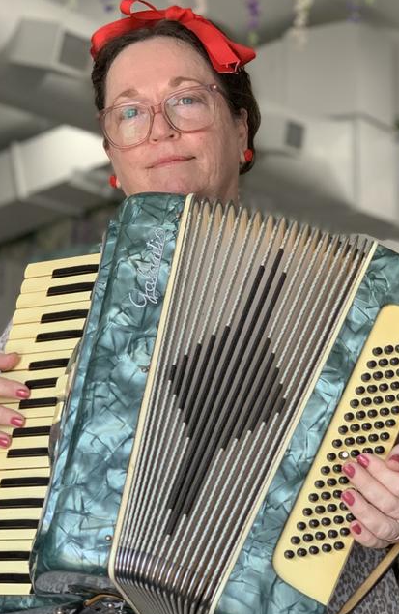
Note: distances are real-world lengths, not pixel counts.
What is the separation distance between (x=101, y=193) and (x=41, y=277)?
879 cm

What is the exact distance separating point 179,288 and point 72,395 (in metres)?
0.20

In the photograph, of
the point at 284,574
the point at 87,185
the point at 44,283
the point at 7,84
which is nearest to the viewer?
the point at 284,574

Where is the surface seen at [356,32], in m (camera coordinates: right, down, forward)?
(1.22, -2.14, 9.36)

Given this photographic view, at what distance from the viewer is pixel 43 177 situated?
10384 millimetres

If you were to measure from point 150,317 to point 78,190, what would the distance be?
8854 mm

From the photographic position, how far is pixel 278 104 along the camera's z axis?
353 inches

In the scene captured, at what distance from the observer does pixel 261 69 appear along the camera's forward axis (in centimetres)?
957

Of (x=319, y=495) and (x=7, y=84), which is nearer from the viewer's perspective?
(x=319, y=495)

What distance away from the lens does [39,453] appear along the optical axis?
161 cm

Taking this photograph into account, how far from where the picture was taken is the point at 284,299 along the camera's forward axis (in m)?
1.56

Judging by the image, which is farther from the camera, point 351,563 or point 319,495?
point 351,563

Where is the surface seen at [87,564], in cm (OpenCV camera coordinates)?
(-14, 32, 147)

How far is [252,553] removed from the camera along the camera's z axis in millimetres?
1473

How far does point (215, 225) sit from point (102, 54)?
473 millimetres

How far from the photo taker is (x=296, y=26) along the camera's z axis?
9066 mm

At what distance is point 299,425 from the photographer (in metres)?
1.50

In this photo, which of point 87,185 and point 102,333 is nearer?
point 102,333

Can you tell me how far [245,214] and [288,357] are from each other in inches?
7.9

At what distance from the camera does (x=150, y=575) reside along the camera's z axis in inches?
58.0

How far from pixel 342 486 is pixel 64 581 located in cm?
37

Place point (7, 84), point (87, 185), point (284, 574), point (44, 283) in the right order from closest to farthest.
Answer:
point (284, 574) < point (44, 283) < point (7, 84) < point (87, 185)

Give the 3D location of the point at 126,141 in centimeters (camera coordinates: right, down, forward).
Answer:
(-11, -25, 184)
